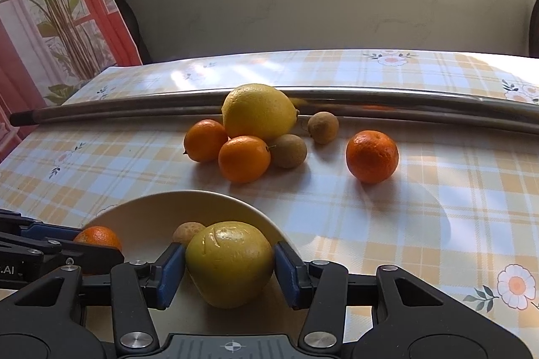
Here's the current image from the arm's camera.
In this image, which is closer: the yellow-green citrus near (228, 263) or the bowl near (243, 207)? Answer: yellow-green citrus
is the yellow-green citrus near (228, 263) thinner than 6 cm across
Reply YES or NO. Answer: YES.
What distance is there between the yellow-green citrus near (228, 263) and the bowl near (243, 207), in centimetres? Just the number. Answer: 7.3
